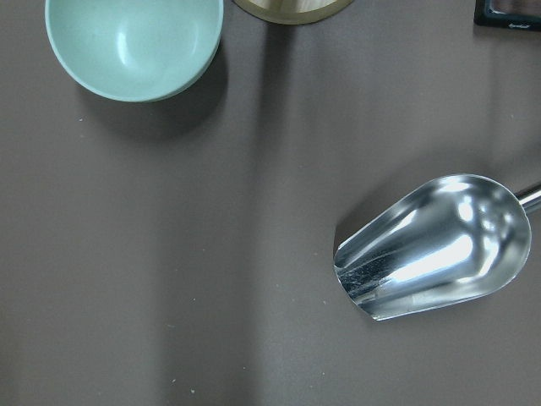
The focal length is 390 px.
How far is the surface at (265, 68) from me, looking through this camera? About 33.6 cm.
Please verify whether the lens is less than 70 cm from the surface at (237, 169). Yes.
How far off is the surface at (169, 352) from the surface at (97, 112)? About 22.2 cm.
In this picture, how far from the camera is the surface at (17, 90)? About 34.8 cm.
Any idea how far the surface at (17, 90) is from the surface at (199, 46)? About 17.2 cm.
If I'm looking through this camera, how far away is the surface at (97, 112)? About 34.5 cm.
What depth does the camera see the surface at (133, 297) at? About 34.7 cm.
